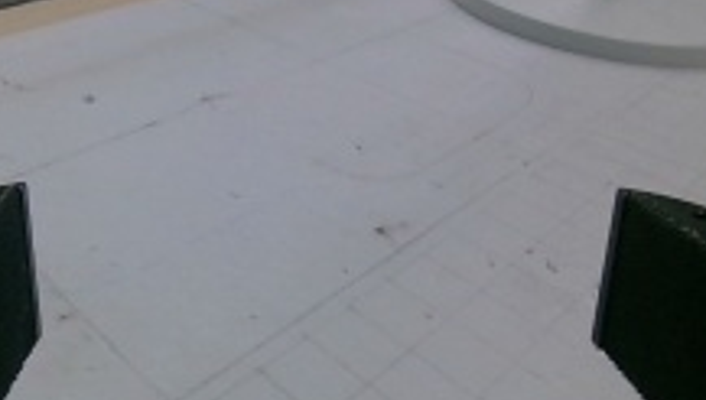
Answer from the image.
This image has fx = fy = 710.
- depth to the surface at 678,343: 9.2 centimeters
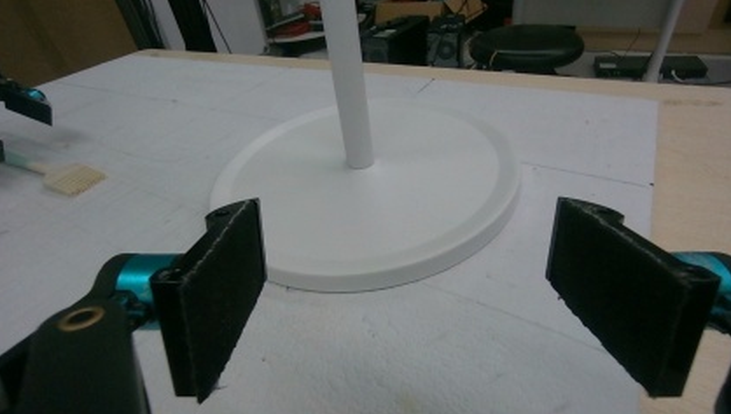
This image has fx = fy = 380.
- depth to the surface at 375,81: 41.2 centimeters
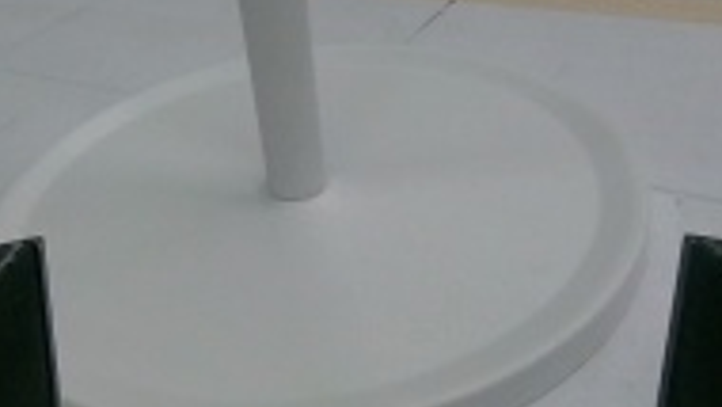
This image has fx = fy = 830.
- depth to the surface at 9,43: 42.7 centimeters
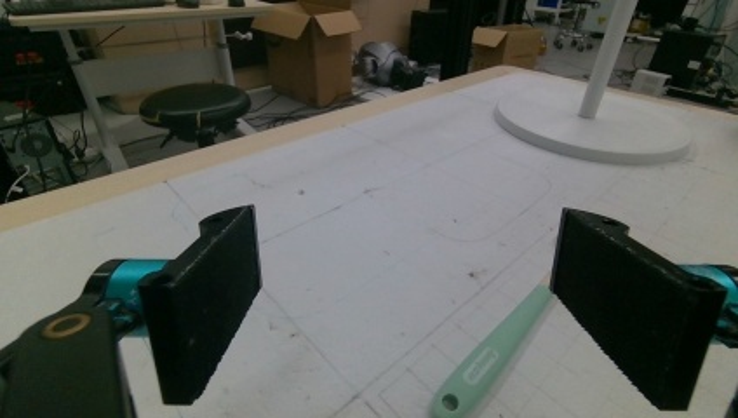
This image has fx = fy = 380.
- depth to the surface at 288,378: 18.1 centimeters
